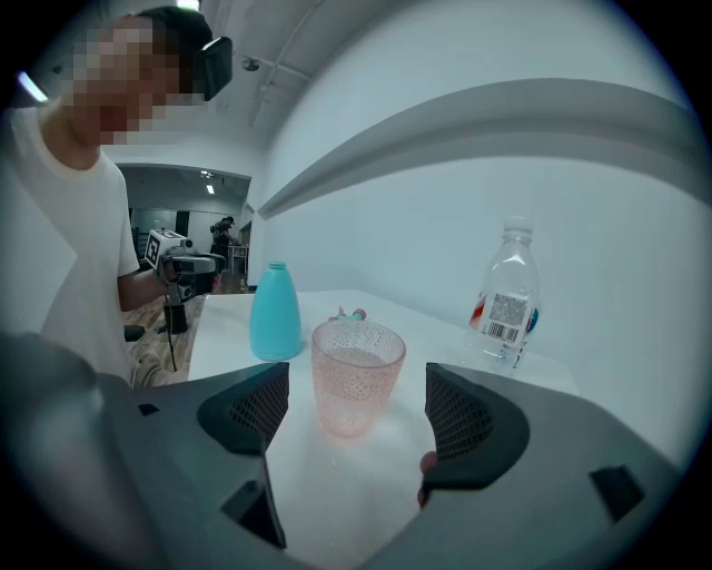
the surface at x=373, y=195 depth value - 80 centimetres.
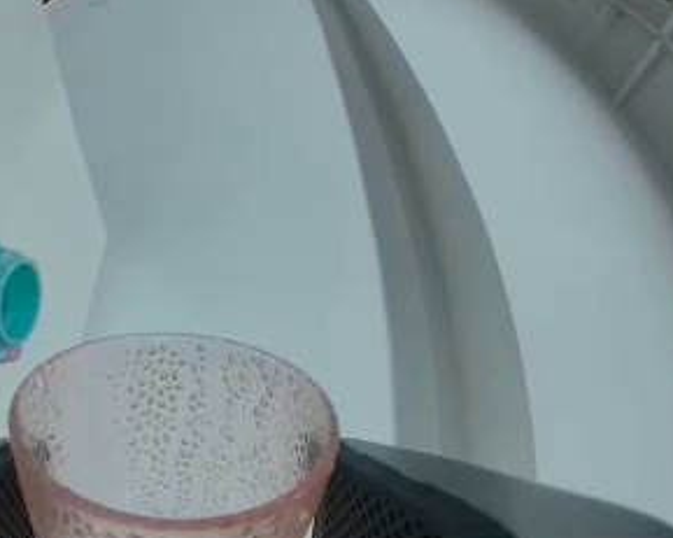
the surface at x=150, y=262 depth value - 62 centimetres.
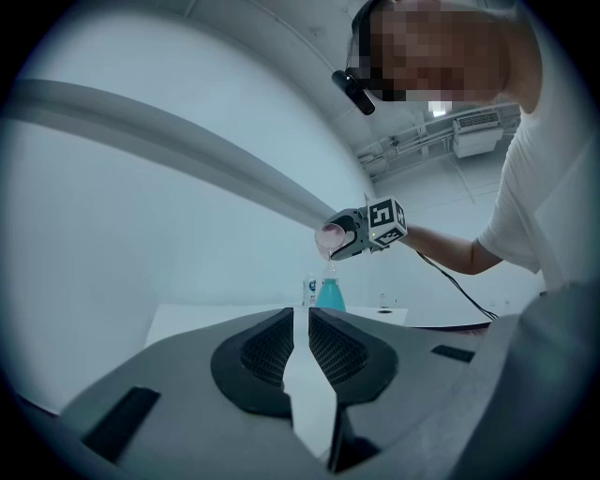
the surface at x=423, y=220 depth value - 207 centimetres.
